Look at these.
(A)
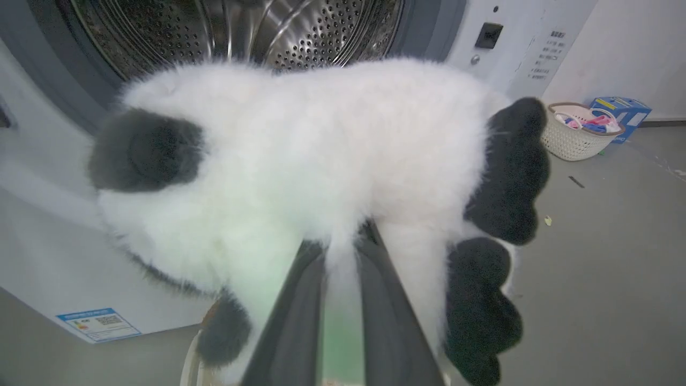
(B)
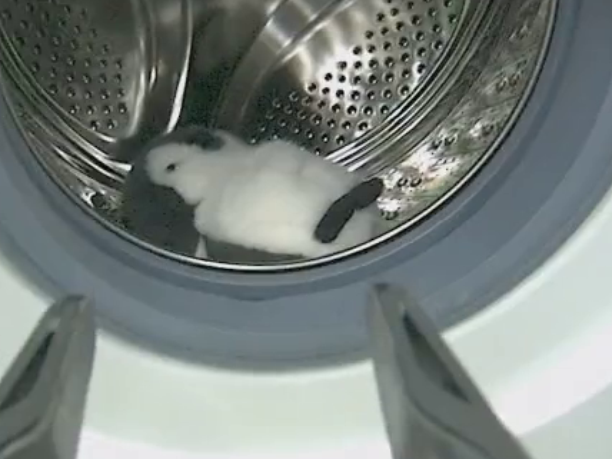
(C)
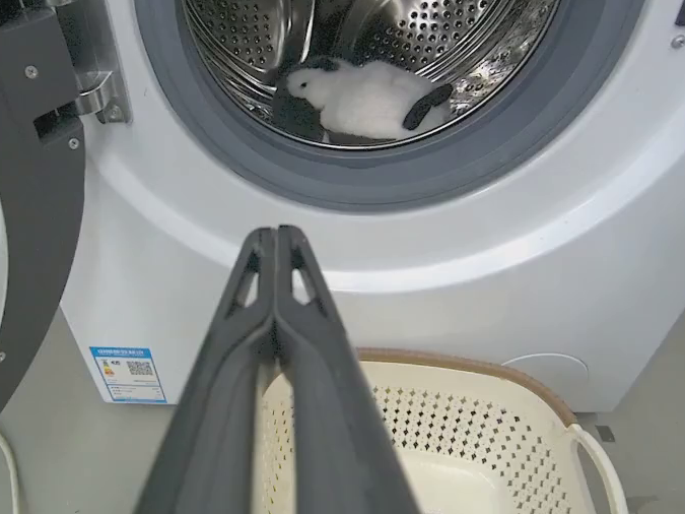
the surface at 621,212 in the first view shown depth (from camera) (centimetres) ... 83
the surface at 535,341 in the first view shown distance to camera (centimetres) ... 51
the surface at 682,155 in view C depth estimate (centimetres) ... 39
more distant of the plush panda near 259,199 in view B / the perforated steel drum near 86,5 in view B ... perforated steel drum
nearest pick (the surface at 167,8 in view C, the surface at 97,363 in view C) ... surface at 167,8 in view C
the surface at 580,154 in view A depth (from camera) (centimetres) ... 101
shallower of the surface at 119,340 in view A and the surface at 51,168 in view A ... surface at 51,168 in view A
